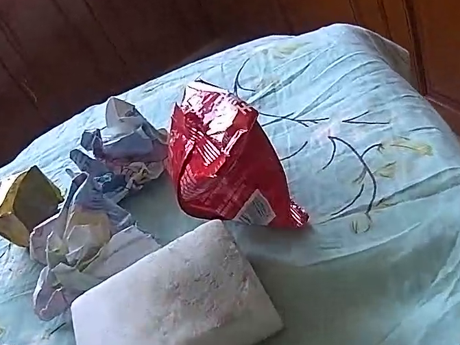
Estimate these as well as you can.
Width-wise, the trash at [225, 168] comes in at 4.8 cm.
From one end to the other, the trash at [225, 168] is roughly 7.4 cm.
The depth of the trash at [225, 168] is 16.6 cm.
